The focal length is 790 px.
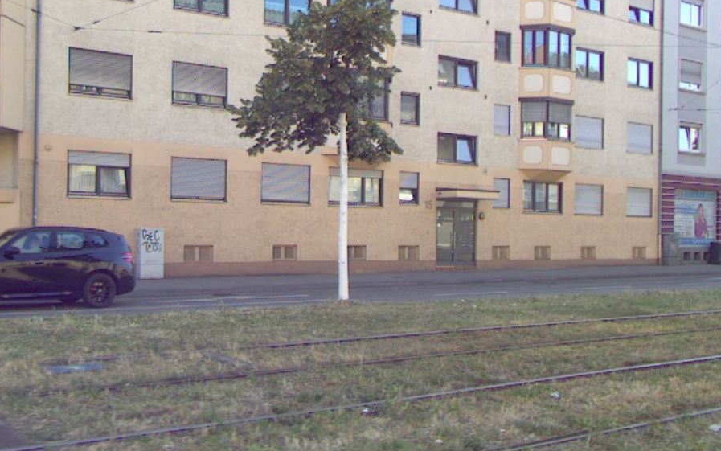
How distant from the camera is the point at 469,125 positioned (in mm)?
31571

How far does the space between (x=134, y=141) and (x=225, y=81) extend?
146 inches

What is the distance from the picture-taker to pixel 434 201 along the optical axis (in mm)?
30597

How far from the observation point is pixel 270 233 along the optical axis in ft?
83.8

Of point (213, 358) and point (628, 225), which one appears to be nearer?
point (213, 358)

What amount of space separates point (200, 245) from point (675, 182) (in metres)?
26.0

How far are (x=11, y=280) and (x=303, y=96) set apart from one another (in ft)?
22.1

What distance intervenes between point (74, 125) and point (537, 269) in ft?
56.6

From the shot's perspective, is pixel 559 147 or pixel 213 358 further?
pixel 559 147

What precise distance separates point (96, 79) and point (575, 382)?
57.3ft

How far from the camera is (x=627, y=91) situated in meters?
38.2

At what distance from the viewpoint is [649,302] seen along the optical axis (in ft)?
53.6

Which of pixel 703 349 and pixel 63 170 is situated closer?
pixel 703 349

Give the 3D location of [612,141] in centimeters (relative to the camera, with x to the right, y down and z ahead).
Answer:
(1077, -352, 3758)

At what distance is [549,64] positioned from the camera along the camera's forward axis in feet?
109

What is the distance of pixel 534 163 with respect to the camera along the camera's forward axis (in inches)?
1312

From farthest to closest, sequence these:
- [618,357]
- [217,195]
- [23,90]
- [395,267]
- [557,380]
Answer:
[395,267], [217,195], [23,90], [618,357], [557,380]

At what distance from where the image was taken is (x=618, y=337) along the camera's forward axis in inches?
432

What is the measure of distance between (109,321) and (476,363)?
4.69 metres

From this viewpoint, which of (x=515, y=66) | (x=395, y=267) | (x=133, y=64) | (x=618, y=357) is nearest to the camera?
(x=618, y=357)

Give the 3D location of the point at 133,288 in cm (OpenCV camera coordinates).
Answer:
(-486, 131, 1649)

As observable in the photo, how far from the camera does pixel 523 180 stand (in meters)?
34.0

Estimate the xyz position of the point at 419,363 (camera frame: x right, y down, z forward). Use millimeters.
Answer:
(582, 1372, 8463)
